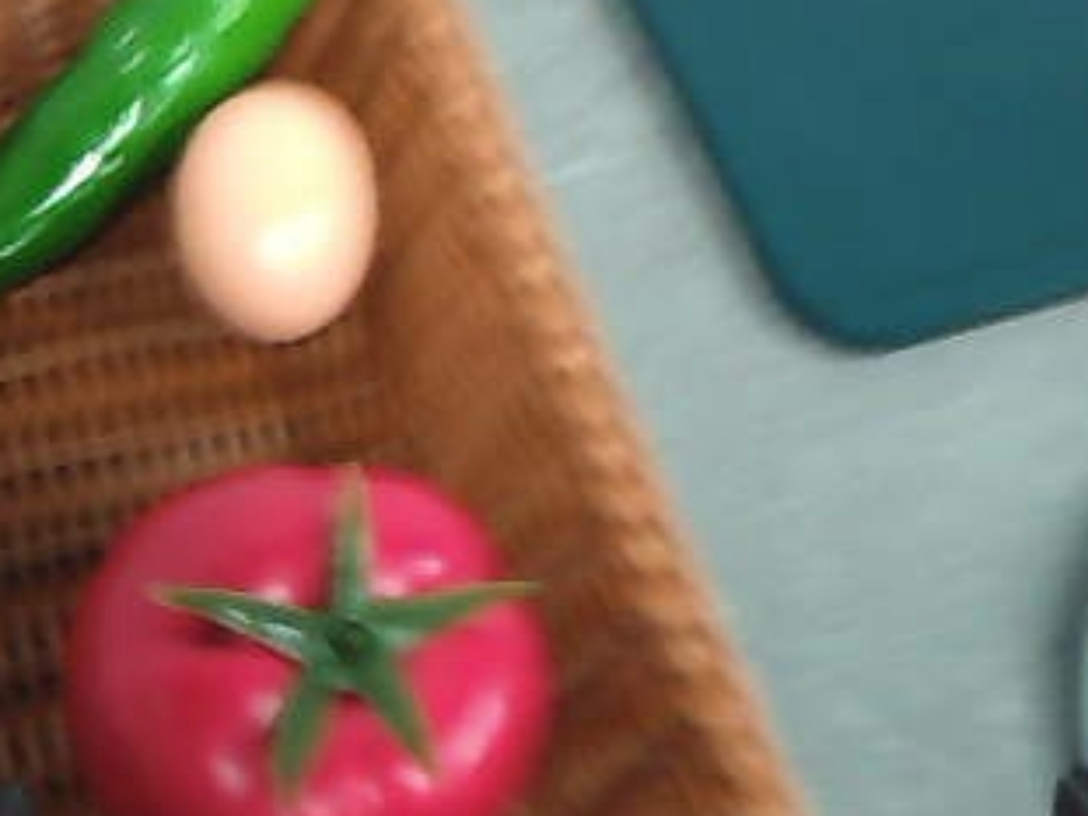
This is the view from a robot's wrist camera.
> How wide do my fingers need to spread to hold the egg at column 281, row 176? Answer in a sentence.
My estimate is 1.6 inches.
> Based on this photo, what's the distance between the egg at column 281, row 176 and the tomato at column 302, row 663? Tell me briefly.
roughly 4.6 inches
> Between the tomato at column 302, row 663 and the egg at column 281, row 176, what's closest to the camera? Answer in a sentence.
That would be the tomato.
